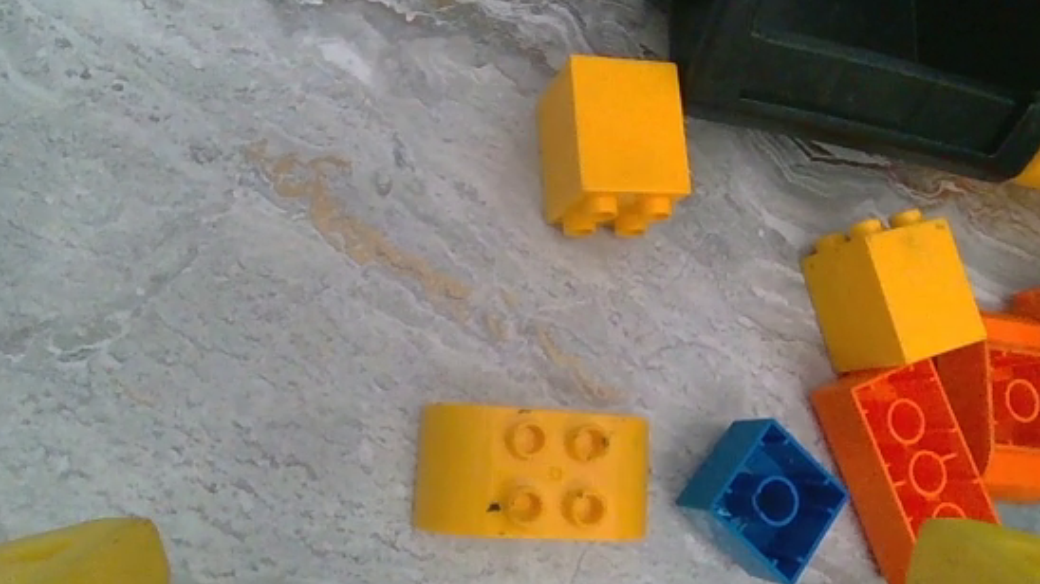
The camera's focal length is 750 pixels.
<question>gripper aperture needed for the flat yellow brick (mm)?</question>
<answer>About 31 mm, judging by the image.</answer>
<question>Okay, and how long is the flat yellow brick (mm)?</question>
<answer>I'd guess 61 mm.</answer>
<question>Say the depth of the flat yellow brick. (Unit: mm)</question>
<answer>I'd estimate 185 mm.</answer>
